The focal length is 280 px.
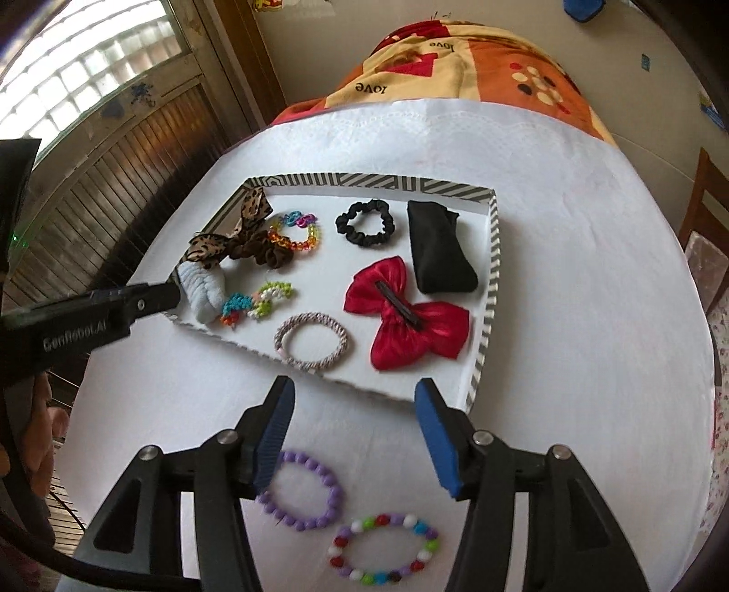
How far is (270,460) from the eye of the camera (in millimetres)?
80

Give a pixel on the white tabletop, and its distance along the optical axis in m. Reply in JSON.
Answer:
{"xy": [570, 255], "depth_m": 0.225}

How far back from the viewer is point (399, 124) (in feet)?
1.08

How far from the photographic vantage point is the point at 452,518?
0.14 m

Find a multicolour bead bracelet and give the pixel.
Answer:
(385,547)

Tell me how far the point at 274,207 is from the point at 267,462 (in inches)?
13.45

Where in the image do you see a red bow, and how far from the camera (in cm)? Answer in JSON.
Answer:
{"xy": [406, 319], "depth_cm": 20.8}

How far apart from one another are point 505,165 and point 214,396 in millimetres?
422

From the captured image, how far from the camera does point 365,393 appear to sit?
0.19 m

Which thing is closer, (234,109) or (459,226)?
(459,226)

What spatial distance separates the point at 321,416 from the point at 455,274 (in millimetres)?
153

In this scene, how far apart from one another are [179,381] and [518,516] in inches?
12.72

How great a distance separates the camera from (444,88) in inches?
12.31

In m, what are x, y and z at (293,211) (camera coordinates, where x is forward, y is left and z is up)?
(0.327, 0.073, 0.123)

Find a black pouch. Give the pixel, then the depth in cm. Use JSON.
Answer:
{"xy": [440, 248], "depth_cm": 21.6}

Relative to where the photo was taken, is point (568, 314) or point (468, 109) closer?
point (568, 314)

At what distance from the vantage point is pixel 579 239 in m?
0.23

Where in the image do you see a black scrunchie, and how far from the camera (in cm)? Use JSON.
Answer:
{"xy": [367, 224], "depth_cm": 29.4}

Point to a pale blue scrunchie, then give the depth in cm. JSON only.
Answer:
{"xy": [203, 287], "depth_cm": 25.4}

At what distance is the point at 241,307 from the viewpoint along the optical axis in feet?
0.83

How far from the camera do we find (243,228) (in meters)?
0.30

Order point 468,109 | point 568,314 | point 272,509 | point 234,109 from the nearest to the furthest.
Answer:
point 272,509
point 568,314
point 468,109
point 234,109

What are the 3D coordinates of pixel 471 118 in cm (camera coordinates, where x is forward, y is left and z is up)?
(29.6, -16.8, 27.0)
